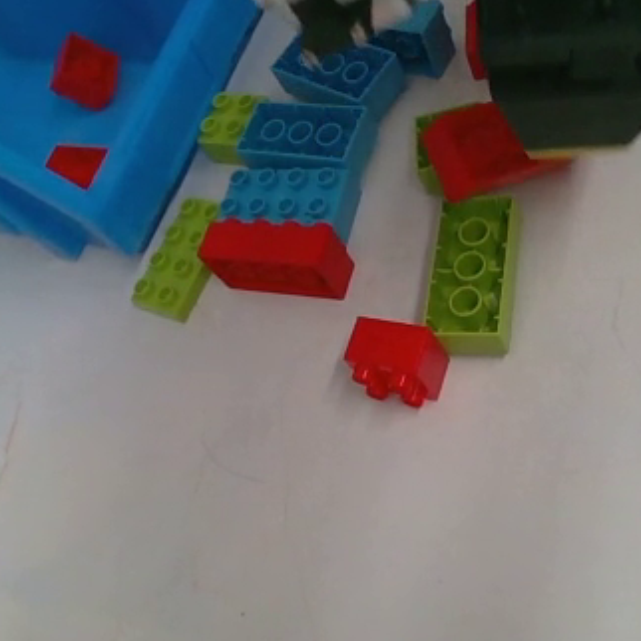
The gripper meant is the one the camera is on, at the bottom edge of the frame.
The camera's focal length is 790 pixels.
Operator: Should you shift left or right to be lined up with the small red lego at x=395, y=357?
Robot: Right, that's it.
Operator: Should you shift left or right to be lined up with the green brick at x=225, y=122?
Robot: Left, that's it.
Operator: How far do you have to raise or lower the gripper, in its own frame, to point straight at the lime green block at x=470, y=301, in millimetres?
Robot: Move 50 millimetres down.
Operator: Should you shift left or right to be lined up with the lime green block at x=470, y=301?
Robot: Right, that's it.
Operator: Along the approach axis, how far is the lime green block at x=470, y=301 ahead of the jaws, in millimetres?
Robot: 221 millimetres ahead.
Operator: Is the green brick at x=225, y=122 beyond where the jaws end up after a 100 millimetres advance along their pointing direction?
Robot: Yes
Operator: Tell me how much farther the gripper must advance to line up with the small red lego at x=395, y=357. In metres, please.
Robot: 0.197 metres more.
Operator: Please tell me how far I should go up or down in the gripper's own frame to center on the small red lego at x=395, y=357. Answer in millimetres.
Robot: Move the gripper 63 millimetres down.
